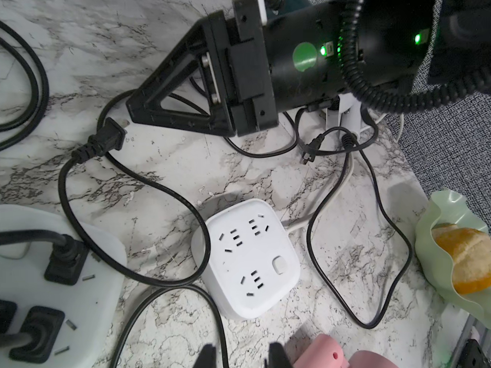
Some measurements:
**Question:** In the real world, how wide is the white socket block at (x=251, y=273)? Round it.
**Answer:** around 10 cm

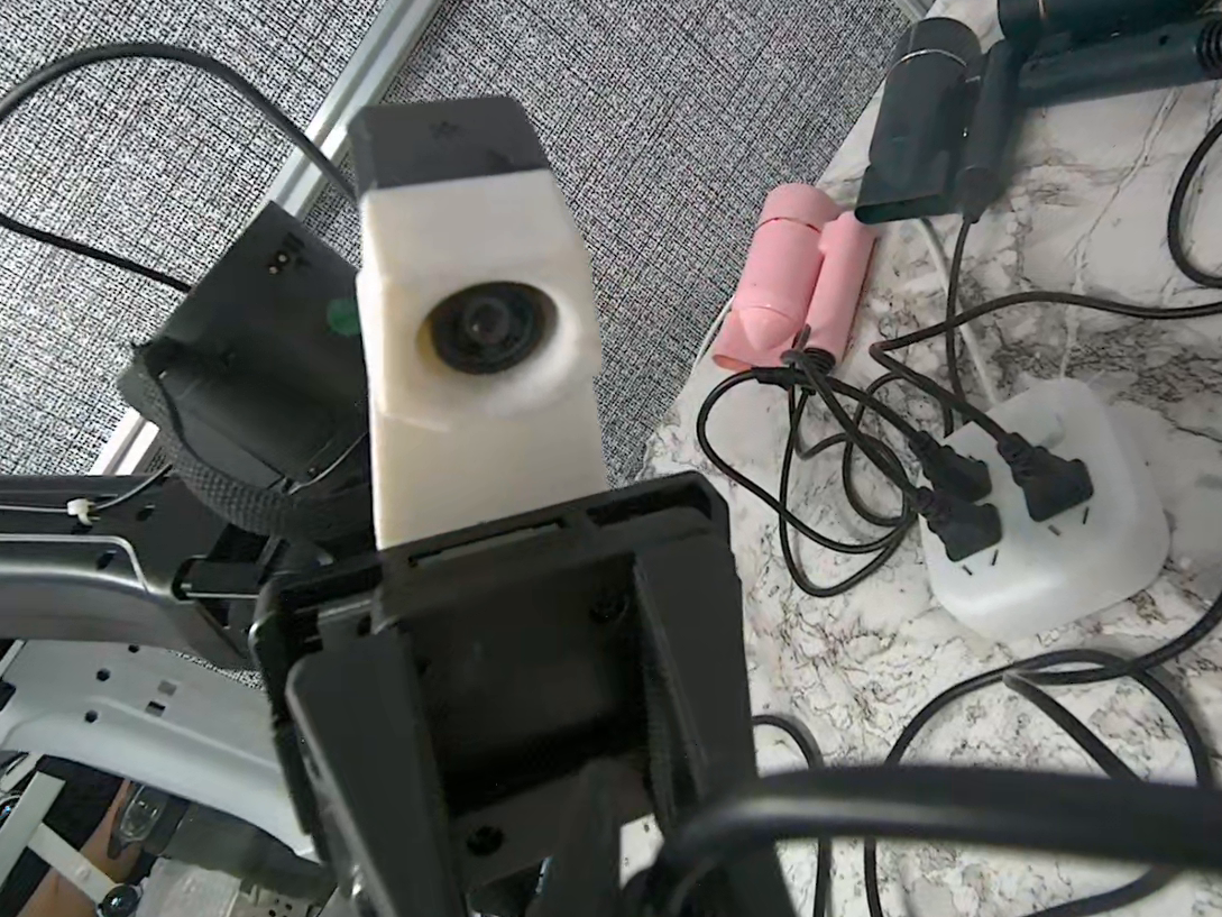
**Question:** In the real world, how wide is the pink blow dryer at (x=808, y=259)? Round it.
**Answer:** around 9 cm

